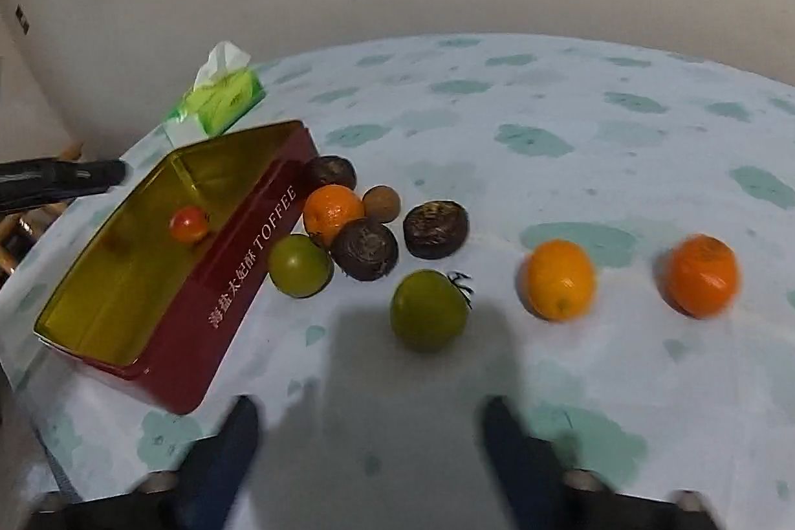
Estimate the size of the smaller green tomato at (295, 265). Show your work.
Physical size ≈ 3.7 cm
Opposite edges: (273, 246), (322, 287)
Size in pixels = √((322 - 273)² + (287 - 246)²) = 64 px
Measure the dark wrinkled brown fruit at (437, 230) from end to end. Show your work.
Physical size ≈ 3.7 cm
Opposite edges: (403, 230), (468, 230)
Size in pixels = 468 - 403 = 65 px
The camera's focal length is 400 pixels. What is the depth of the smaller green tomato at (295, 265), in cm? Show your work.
Depth = focal length × physical size / size in pixels = 400 × 3.7 / 64 = 23.1 cm
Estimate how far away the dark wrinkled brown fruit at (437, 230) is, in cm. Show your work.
Depth = focal length × physical size / size in pixels = 400 × 3.7 / 65 = 22.8 cm
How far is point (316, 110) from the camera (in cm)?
42.6
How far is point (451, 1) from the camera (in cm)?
62.9
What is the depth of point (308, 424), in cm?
18.2
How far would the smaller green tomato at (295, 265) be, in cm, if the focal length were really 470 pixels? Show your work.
Depth = focal length × physical size / size in pixels = 470 × 3.7 / 64 = 27.2 cm
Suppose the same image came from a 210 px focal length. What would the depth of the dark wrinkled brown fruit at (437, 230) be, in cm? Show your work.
Depth = focal length × physical size / size in pixels = 210 × 3.7 / 65 = 12.0 cm
